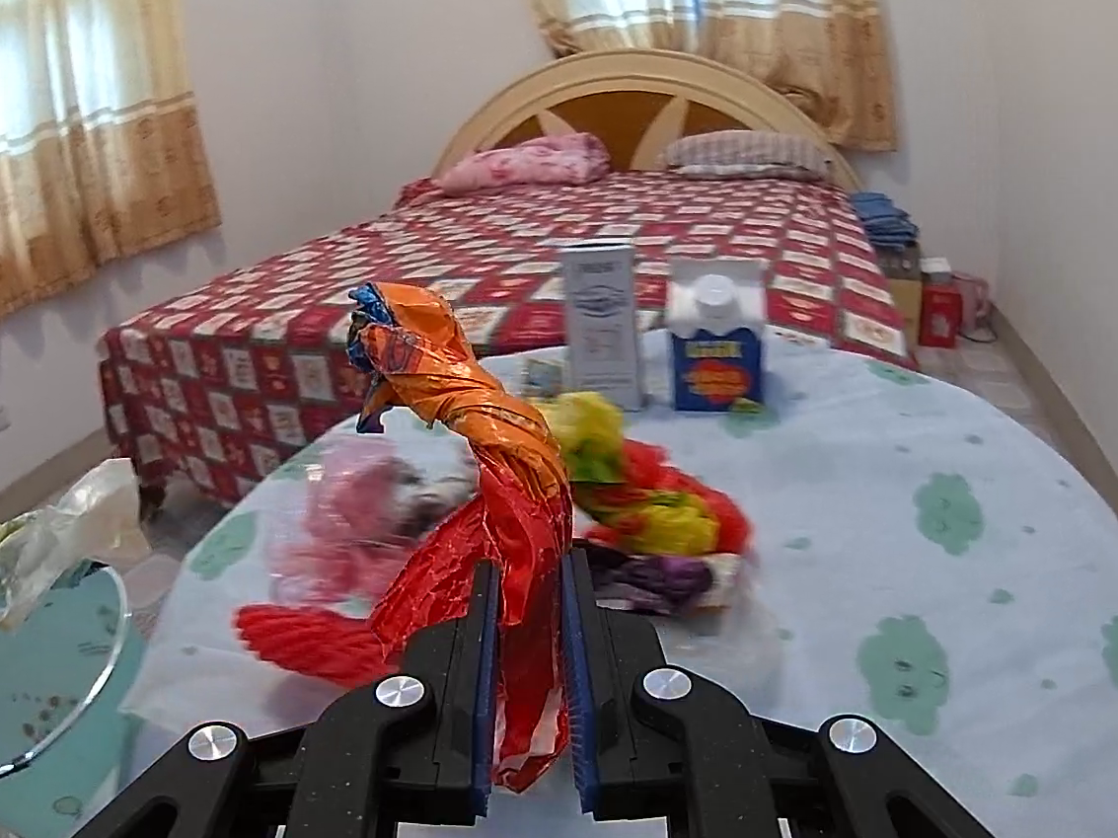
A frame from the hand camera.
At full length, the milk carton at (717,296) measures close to 0.115 m.
